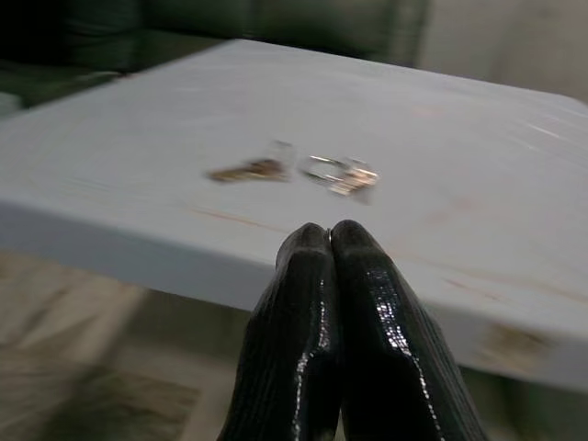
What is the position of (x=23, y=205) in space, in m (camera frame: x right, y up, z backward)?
(-0.150, 0.005, -0.205)

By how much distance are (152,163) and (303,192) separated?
0.112m

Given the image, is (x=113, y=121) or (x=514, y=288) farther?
(x=113, y=121)

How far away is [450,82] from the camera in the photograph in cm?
78.0

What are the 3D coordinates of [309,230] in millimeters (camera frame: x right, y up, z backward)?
(4, -4, -99)

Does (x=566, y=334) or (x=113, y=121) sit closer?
(x=566, y=334)

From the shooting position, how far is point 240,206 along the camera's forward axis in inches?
9.43

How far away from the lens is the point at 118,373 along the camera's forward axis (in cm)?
90.7

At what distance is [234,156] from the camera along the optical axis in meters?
0.302

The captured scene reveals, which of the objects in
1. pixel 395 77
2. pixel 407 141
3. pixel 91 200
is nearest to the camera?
pixel 91 200

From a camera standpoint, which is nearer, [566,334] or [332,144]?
[566,334]

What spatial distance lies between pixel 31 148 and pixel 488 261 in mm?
317

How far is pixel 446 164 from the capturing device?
0.361 meters

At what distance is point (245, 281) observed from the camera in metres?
0.194

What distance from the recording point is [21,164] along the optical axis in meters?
0.241

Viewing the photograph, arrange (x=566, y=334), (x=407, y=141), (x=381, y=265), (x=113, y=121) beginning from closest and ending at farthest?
(x=381, y=265) < (x=566, y=334) < (x=113, y=121) < (x=407, y=141)

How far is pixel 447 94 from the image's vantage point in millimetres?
687

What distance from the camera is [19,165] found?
0.240 meters

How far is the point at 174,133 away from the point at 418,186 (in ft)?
0.699

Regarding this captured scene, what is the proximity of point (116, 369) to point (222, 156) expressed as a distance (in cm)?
84.2

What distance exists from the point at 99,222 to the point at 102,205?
0.059 feet

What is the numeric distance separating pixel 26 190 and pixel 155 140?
111 mm

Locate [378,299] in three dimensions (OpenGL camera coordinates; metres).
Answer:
(0.015, -0.015, -0.065)
